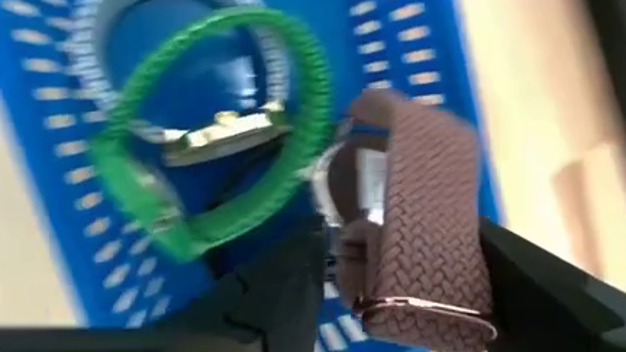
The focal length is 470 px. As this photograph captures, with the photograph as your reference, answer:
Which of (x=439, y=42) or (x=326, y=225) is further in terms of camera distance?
(x=439, y=42)

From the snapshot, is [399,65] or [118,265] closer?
[118,265]

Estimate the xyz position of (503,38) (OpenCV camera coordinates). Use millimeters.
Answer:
(82, -59, 195)

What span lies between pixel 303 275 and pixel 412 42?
0.091m

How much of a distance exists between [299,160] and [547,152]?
132 mm

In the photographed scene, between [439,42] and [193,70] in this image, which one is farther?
[193,70]

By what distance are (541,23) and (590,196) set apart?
0.284 ft

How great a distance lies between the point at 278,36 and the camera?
0.140m

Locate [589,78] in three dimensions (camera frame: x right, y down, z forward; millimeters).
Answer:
(130, -46, 209)

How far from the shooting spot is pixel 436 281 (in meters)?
0.079

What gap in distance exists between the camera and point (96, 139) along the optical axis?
4.67 inches

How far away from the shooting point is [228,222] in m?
0.133

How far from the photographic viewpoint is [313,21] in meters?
0.169

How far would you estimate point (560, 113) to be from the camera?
20.7 cm

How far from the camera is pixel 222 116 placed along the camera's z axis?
13.0 cm

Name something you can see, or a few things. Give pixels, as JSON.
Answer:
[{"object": "green ring", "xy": [207, 129]}, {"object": "brownish braided band", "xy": [416, 225]}]

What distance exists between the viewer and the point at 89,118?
0.439 feet

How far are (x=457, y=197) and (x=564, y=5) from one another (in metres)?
0.162
